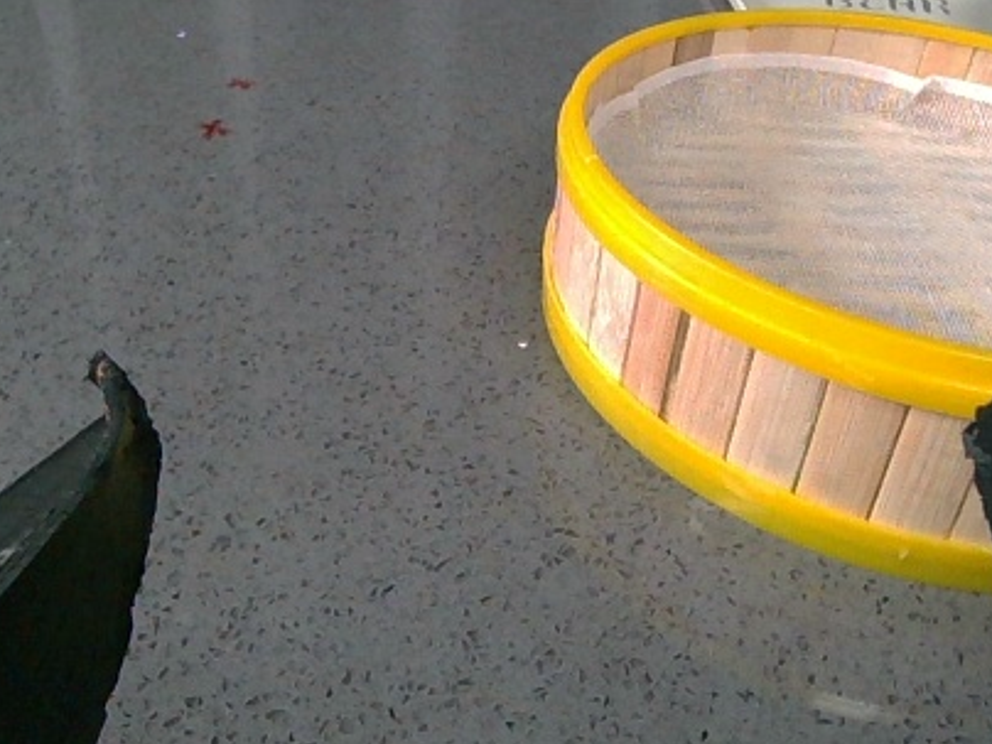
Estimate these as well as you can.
1. What is the separation between the fingertips and the yellow-rimmed wooden steamer basket seen at (840, 362)?
About 0.14 m.
